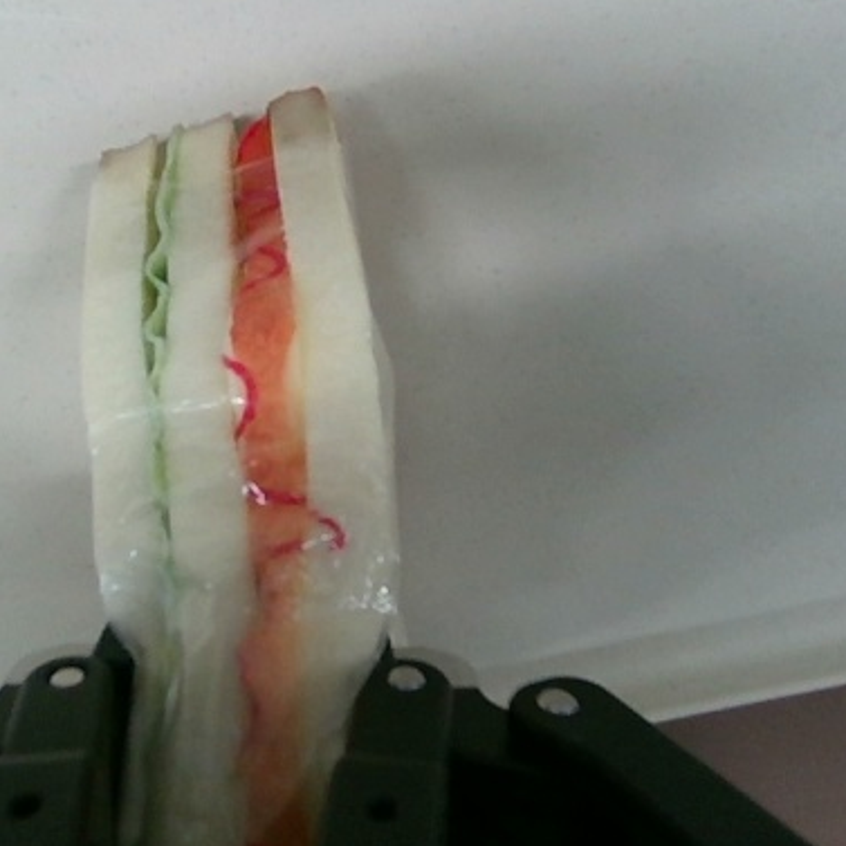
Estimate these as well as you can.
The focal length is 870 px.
**How far above or below the gripper's pointing line does the sandwich near [241, 429] sit in the in-hand camera?**
Offset is 4.5 centimetres up.

**How far past the fingertips, in the pointing direction, is the cream tray near [678, 115]?**
Approximately 3.6 centimetres.

**Would you need to slide right to line up with the cream tray near [678, 115]? Answer yes or no.**
Yes.

**Distance of the sandwich near [241, 429] from the lens?**
Estimated at 12.2 centimetres.

**Along the gripper frame's vertical axis, how far is the cream tray near [678, 115] from where the gripper points?**
Nudge it 9.3 centimetres up.

